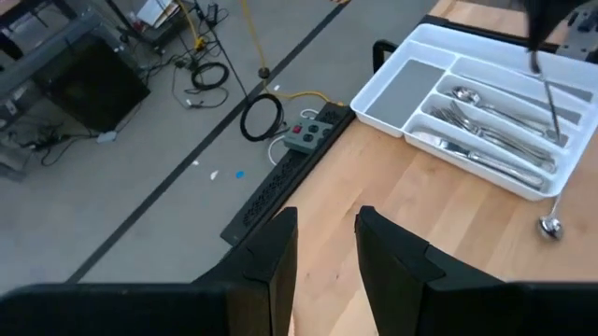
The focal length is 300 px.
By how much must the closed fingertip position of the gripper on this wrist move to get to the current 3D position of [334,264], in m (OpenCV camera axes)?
(0.046, 0.143, 0.415)

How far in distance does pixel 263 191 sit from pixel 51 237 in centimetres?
171.8

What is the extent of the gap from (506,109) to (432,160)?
0.17 m

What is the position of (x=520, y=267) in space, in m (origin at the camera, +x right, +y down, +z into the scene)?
(0.336, 0.148, 0.458)

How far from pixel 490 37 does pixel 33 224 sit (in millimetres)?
2598

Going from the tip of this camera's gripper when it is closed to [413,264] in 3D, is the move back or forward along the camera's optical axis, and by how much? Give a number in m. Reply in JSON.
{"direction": "back", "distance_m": 0.044}

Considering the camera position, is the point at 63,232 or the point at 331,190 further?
the point at 63,232

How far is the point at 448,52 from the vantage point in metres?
0.66

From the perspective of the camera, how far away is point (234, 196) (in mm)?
1692

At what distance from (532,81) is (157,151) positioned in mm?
2022

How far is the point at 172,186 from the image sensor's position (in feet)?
6.03

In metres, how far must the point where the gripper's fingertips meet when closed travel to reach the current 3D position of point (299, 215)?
0.48

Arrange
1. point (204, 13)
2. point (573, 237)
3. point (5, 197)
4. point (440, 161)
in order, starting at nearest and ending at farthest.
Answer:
point (573, 237), point (440, 161), point (5, 197), point (204, 13)

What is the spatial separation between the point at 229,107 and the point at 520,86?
1777mm

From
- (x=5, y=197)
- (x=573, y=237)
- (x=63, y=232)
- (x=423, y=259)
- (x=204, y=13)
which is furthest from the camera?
(x=204, y=13)

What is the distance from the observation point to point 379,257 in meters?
0.08

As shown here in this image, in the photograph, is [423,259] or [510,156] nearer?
[423,259]

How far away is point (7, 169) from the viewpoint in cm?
218.4

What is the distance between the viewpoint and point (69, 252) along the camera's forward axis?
1758 mm

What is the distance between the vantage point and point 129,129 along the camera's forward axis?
7.289 feet

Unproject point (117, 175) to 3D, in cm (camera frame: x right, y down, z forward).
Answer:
(-122.6, 2.6, 200.0)

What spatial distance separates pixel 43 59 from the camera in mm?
1936

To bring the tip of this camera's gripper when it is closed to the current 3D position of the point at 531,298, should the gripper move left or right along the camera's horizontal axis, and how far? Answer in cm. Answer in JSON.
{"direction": "right", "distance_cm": 1.8}

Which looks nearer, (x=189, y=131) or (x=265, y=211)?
(x=265, y=211)

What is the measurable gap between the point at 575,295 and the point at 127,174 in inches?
89.69

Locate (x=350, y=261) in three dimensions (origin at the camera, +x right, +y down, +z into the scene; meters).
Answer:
(0.085, 0.156, 0.521)

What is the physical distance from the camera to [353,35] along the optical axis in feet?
7.15
